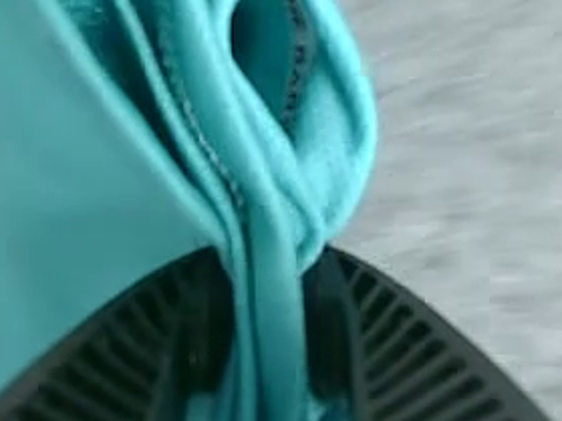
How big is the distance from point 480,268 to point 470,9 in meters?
0.07

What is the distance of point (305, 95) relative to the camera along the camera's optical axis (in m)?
0.15

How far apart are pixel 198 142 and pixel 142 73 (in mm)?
16

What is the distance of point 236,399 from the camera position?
12.6cm

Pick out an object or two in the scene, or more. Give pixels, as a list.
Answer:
- teal shirt (61, 150)

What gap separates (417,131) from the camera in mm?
241

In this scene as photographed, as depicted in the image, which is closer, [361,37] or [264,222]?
[264,222]

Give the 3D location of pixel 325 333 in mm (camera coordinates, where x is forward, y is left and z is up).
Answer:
(124, -6, -16)

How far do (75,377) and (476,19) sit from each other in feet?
0.55

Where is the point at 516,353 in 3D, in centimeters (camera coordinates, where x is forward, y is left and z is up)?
(23.7, -6.0, -3.6)

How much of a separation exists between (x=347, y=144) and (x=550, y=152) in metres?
0.11

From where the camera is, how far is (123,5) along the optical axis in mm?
146

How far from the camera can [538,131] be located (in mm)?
235

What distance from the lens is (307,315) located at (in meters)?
0.13

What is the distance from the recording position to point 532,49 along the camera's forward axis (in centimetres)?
23.5

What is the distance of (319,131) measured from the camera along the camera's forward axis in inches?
5.70
